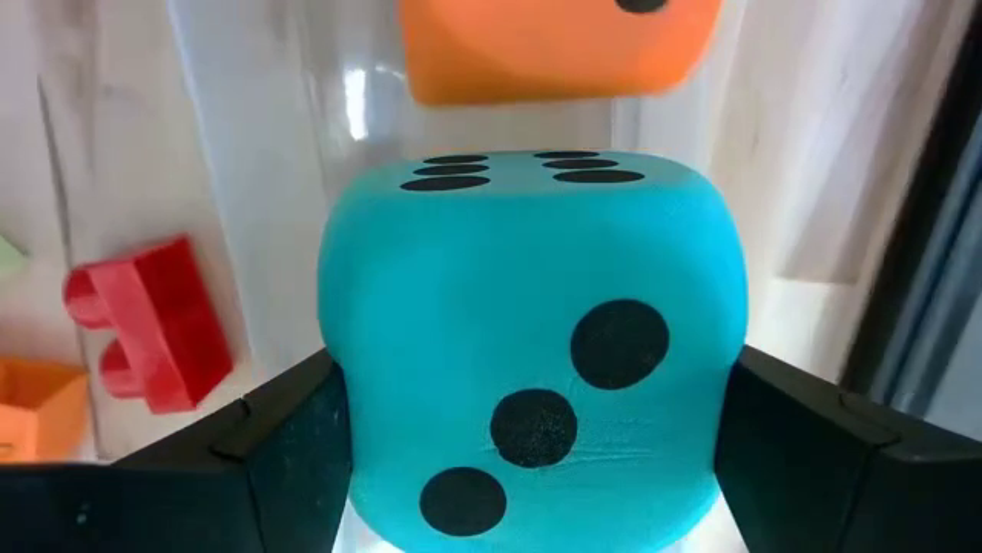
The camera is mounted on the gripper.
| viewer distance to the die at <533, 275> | 7.6 centimeters |
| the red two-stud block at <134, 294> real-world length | 6.1 centimeters |
